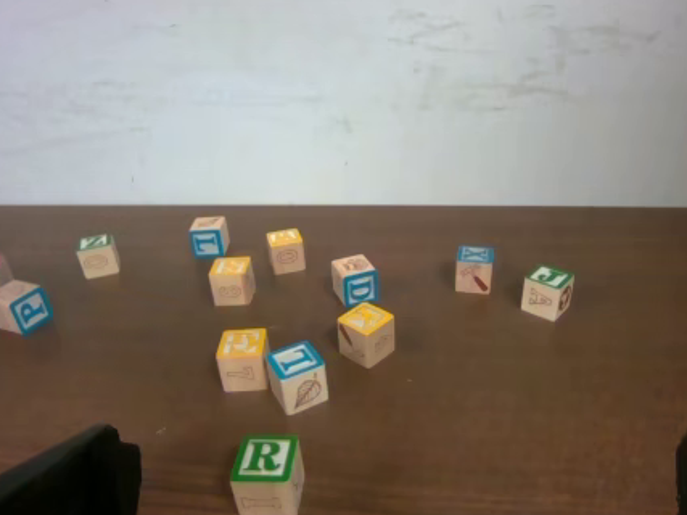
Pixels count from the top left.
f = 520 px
Quick one: depth of pixel (600, 390)? Roughly is fine.
0.34 m

So how far away from us is pixel (295, 24) in this picture? Roughly is fine.
0.55 m

Pixel (549, 26) closer than 0.25 m to the lens?
No

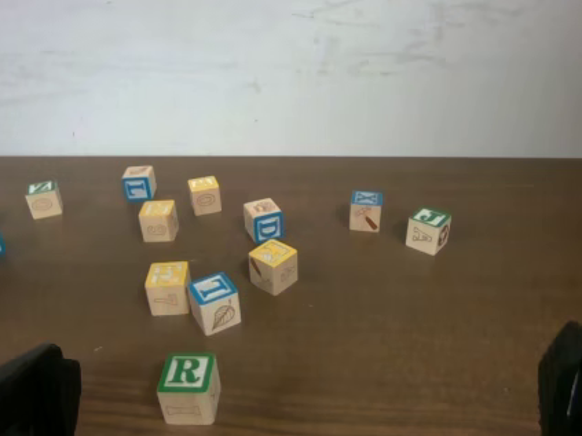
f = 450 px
Quick one: depth of pixel (190, 417)? Roughly is fine.
0.27 m

So how far away from us is pixel (230, 237) in this picture? Roughly is fine.
0.46 m

Pixel (153, 14) closer than 0.8 m to the lens?
Yes

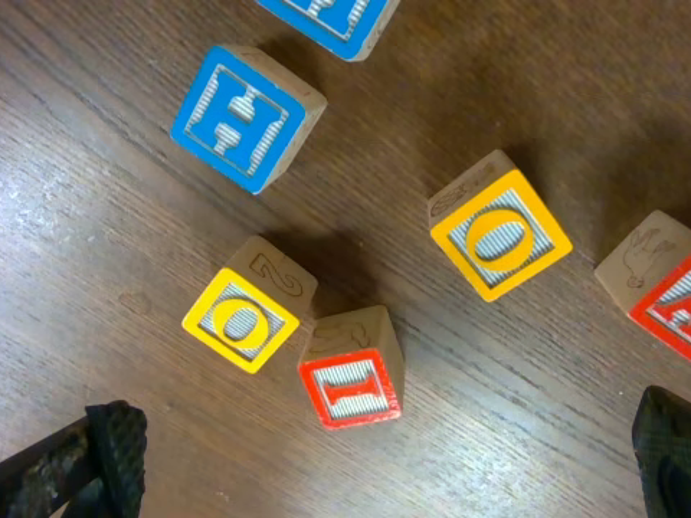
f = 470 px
Quick one: depth of pixel (360, 66)? Roughly is fine.
0.15 m

So how far away from us is pixel (51, 390) in this picture? Roughly is fine.
0.22 m

Pixel (301, 85) closer than 0.29 m to the lens?
Yes

